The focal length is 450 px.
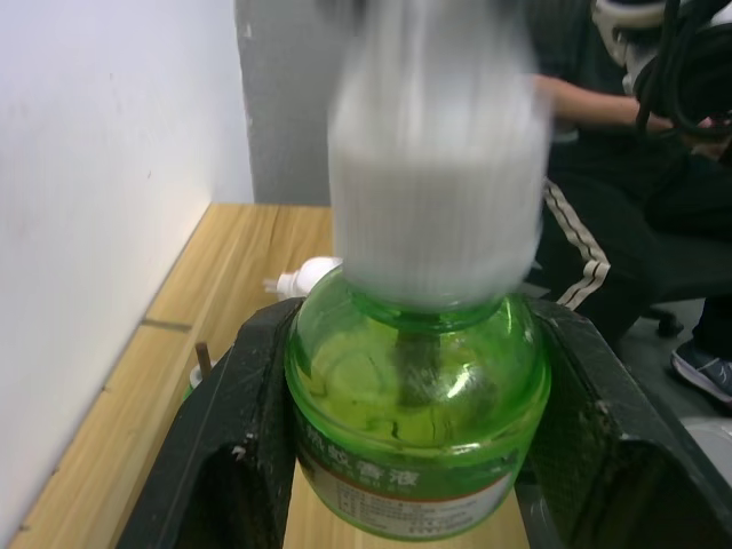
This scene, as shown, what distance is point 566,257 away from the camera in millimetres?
897

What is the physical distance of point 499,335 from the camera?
0.068m

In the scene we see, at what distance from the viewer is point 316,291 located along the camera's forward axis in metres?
0.077

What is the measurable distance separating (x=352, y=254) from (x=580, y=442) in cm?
4.2

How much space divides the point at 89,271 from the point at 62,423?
10.1 centimetres

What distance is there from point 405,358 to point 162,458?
34mm

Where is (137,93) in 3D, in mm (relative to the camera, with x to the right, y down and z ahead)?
(-186, -146, 375)

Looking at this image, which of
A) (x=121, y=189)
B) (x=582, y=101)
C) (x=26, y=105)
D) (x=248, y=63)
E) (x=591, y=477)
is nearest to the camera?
(x=591, y=477)

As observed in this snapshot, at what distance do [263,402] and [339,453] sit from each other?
14 mm

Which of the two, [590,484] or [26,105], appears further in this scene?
[26,105]

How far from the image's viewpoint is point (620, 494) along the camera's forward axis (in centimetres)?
6.0

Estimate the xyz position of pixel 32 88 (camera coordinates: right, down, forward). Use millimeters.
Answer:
(-188, -103, 259)

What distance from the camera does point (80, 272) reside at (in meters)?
0.304

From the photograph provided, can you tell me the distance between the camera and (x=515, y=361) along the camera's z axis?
68mm

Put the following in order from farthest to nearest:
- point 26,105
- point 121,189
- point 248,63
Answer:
point 248,63 → point 121,189 → point 26,105

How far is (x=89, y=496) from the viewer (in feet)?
0.885

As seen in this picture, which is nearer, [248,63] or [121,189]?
[121,189]

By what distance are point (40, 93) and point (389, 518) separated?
0.308 m

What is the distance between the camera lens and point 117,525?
0.842 ft

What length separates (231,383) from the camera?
0.211ft

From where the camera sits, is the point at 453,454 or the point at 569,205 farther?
the point at 569,205

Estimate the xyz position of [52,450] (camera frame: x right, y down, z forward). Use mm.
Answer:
(-193, 113, 281)

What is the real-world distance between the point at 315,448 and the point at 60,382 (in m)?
0.288
